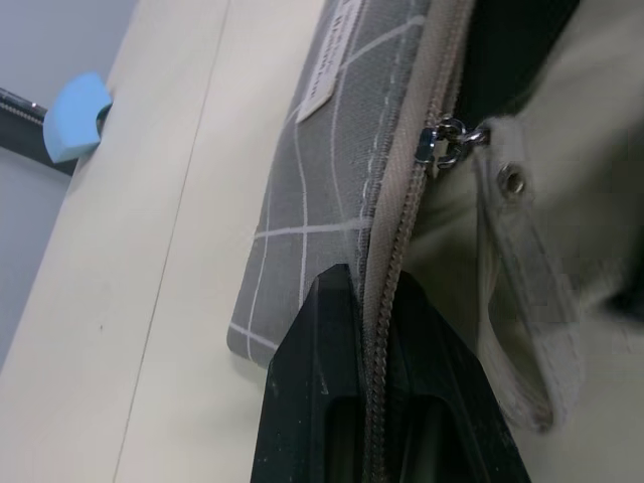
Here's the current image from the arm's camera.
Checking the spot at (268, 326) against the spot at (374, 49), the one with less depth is the spot at (374, 49).
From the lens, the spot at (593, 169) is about 8.7 cm away.
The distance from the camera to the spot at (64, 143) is 48.7 cm.
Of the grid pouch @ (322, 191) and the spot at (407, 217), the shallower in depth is the spot at (407, 217).
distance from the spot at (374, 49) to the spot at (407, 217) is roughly 4.7 cm
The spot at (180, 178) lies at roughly 28.8 cm from the camera.
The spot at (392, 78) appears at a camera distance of 8.3 cm.
